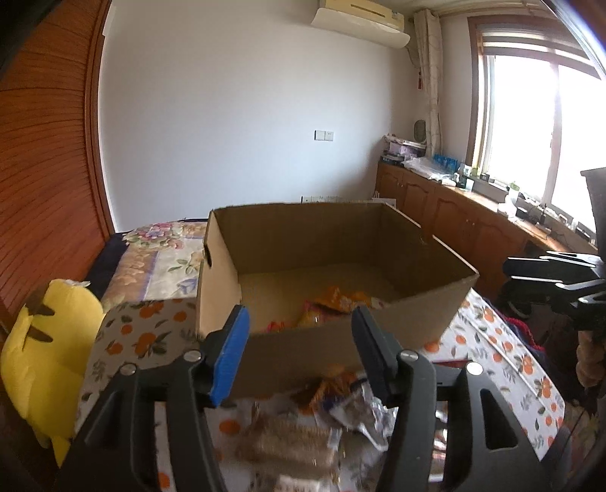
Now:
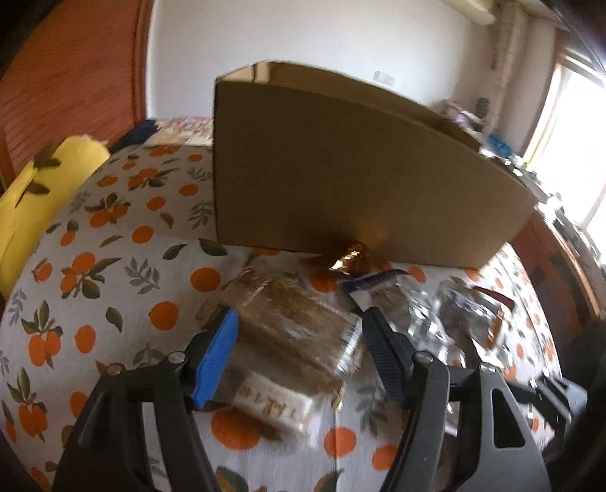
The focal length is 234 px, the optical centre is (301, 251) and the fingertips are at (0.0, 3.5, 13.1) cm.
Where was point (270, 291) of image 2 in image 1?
[275, 431]
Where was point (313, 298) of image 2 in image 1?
[304, 428]
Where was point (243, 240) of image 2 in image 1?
[246, 396]
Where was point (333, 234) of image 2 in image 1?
[306, 379]
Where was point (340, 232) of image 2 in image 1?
[313, 372]
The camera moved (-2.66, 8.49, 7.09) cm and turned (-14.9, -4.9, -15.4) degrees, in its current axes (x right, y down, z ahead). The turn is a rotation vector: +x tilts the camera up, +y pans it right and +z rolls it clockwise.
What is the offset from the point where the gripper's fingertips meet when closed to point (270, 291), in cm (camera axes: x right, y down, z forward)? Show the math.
Same point in image 1: (275, 431)
Lens distortion: too large to triangulate
Estimated depth ≈ 13.6 cm
Right of the camera = (x - centre x) · depth / focal length = (270 - 301) · 13.6 / 234 = -1.8 cm
Down from the camera = (y - centre y) · depth / focal length = (291 - 251) · 13.6 / 234 = 2.3 cm
From the fingertips = (right, down, depth) - fingertips = (-1.8, 2.3, 13.6) - (0.0, 3.5, 13.1) = (-1.8, -1.2, 0.5) cm
Between the fingers? maybe
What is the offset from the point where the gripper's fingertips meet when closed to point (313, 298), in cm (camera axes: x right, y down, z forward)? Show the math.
Same point in image 1: (304, 428)
Lens distortion: too large to triangulate
Estimated depth ≈ 13.9 cm
Right of the camera = (x - centre x) · depth / focal length = (313 - 301) · 13.9 / 234 = 0.7 cm
Down from the camera = (y - centre y) · depth / focal length = (298 - 251) · 13.9 / 234 = 2.8 cm
From the fingertips = (right, down, depth) - fingertips = (0.7, 2.8, 13.9) - (0.0, 3.5, 13.1) = (0.7, -0.7, 0.8) cm
Between the fingers? maybe
